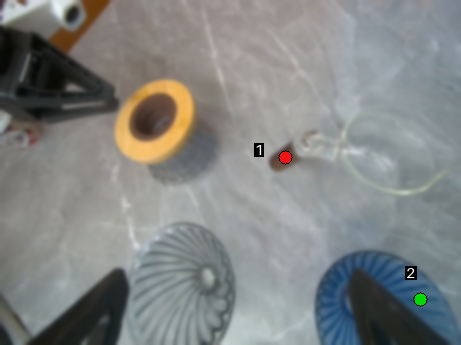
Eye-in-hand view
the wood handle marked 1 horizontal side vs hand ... right
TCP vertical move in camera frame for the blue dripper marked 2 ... down
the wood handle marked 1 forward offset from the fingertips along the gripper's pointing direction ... 0.144 meters
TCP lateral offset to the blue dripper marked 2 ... 0.141 meters right
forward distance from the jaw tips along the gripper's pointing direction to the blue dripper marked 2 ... 0.041 meters
